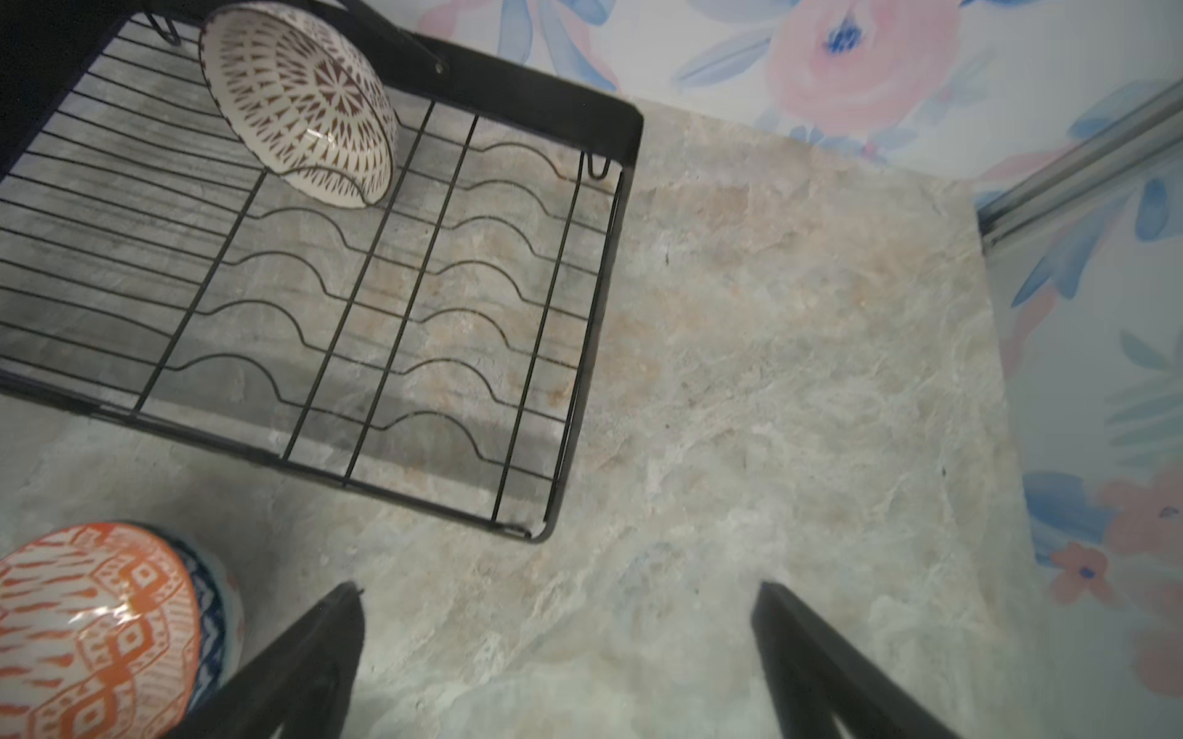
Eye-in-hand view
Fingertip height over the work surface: 19.1 cm
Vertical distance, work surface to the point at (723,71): 4.5 cm
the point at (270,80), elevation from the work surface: 7.0 cm
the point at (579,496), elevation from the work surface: 0.0 cm
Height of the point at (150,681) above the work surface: 4.1 cm
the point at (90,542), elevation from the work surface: 5.2 cm
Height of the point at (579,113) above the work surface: 5.7 cm
